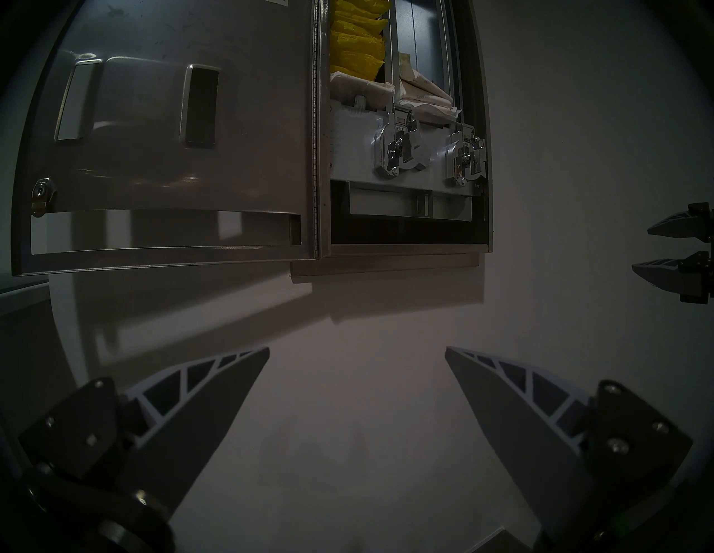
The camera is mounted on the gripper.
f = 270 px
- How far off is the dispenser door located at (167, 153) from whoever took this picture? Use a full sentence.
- The dispenser door located at (167, 153) is at a depth of 22.7 cm.
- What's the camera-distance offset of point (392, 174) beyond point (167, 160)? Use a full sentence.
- Behind point (167, 160), at a greater camera distance, sits point (392, 174), by 11.6 cm.
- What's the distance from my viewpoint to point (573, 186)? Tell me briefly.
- The camera depth at point (573, 186) is 60.8 cm.
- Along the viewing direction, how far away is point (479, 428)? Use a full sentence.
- Relative to the camera, point (479, 428) sits at a depth of 54.1 cm.
